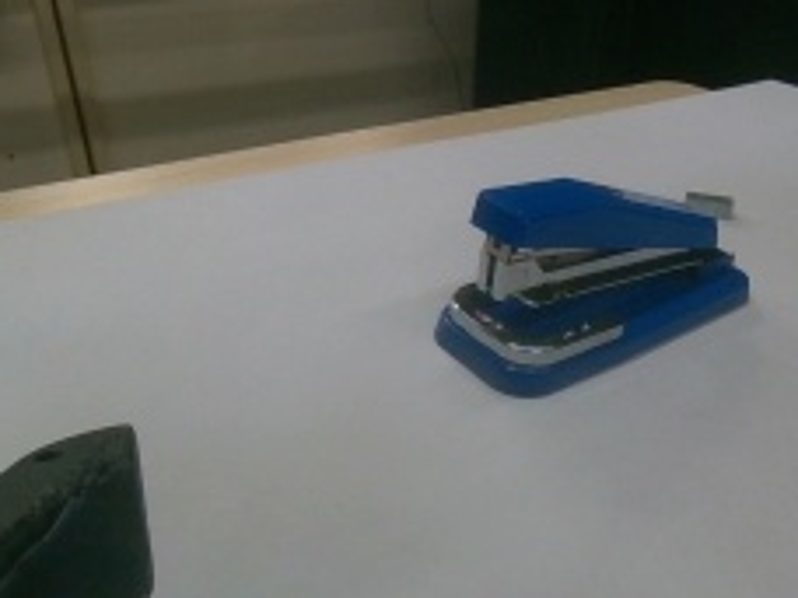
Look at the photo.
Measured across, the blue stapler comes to 2.8 inches.
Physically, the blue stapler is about 4.2 inches in length.
